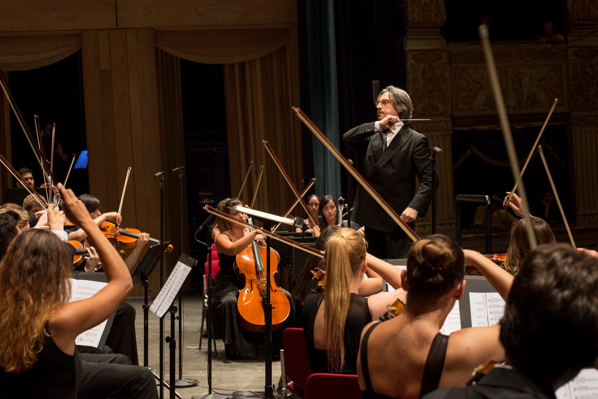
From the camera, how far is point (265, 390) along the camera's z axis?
12.2 feet

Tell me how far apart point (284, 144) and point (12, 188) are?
3.36 m

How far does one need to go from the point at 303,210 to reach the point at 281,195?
2.44ft

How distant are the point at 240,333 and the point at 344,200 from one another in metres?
2.31

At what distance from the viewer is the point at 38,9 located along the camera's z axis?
24.0 feet

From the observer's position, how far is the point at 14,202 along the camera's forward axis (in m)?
5.38

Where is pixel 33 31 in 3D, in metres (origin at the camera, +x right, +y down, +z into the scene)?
(-3.01, -1.91, 7.35)

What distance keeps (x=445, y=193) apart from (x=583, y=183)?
5.69ft

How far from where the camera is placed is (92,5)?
7.36 metres

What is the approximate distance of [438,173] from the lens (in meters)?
7.53

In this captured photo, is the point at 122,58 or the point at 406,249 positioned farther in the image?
the point at 122,58

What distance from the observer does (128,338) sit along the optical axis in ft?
12.0

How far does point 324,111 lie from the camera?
21.7ft

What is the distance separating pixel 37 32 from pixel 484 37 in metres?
7.29

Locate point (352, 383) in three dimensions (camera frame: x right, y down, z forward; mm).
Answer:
(162, 554, 1966)

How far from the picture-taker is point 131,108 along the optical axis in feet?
24.3

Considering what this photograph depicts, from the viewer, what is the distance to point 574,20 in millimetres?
7665

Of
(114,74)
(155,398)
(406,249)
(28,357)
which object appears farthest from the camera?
(114,74)

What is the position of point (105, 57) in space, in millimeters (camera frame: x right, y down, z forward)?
(-2204, -1619, 7379)

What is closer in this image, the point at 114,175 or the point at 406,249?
the point at 406,249

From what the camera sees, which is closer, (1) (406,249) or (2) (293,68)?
(1) (406,249)

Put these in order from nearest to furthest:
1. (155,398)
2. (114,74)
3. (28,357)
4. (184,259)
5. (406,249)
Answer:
(28,357) < (155,398) < (184,259) < (406,249) < (114,74)

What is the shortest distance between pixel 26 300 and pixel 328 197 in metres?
3.81
